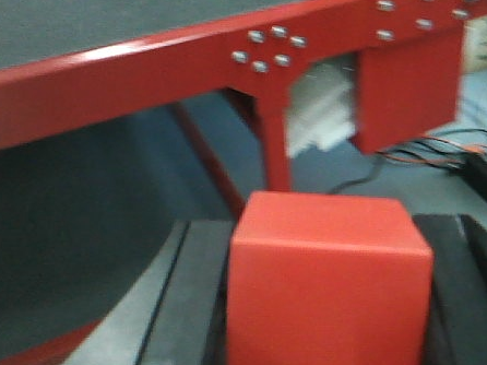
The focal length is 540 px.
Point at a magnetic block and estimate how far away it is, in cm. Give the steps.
Position in the image: (328, 290)
Edges: (227, 287), (430, 298)
Span in the image = √((430 - 227)² + (298 - 287)²) = 203 px
Physical span ≈ 3.5 cm
Distance from the camera = focal length · physical span / span in the image = 540 · 3.5 / 203 = 9.3 cm
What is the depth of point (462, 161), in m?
1.598
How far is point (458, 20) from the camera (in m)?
0.971
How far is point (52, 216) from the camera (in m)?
1.581
